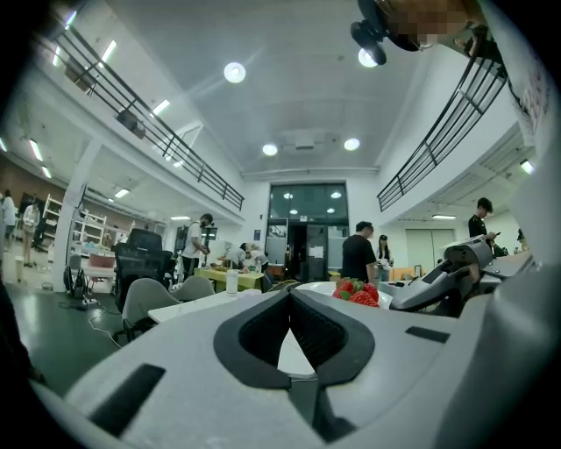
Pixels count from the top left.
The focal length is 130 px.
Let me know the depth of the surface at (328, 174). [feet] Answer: 18.8
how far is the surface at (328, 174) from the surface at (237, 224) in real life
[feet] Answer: 15.5
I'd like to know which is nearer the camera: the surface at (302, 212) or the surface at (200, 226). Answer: surface at (200, 226)
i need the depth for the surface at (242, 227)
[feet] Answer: 19.4
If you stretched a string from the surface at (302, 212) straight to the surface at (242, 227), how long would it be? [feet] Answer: 9.3
